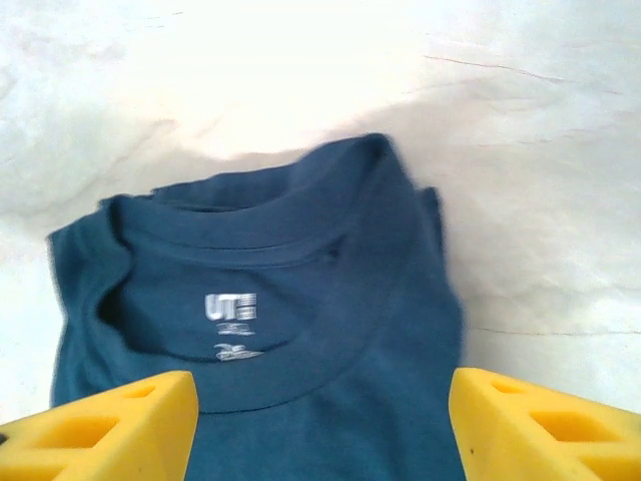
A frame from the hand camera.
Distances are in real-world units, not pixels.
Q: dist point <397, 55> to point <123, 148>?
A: about 7.6 inches
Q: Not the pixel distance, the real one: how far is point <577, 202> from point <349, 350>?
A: about 4.0 inches
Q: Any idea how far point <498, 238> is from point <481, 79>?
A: about 2.6 inches
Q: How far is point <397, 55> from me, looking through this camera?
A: about 7.1 inches
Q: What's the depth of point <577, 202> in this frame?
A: about 5.7 inches
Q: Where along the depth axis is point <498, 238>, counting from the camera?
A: about 6.2 inches
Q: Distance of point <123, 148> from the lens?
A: about 10.6 inches
